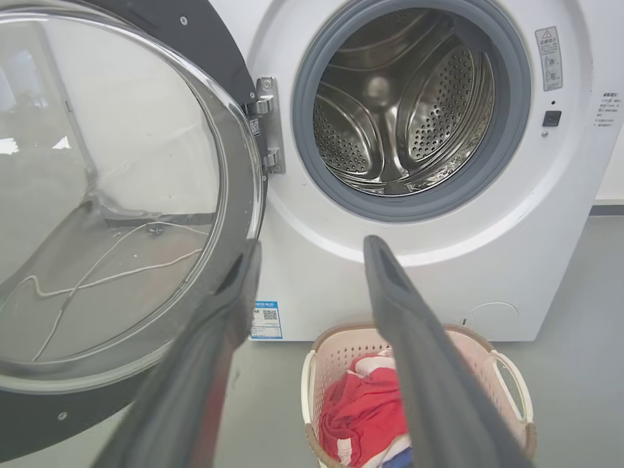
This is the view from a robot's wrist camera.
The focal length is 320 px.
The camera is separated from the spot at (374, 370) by 21in.
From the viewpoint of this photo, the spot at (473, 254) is 21in away.
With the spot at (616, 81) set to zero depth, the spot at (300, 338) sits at 12in.
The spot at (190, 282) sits 15in from the camera.
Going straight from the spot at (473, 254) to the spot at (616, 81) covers 12in.
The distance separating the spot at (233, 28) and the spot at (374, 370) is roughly 22in.
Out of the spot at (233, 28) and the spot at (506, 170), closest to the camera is the spot at (233, 28).
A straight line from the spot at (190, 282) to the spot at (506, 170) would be 19in long.
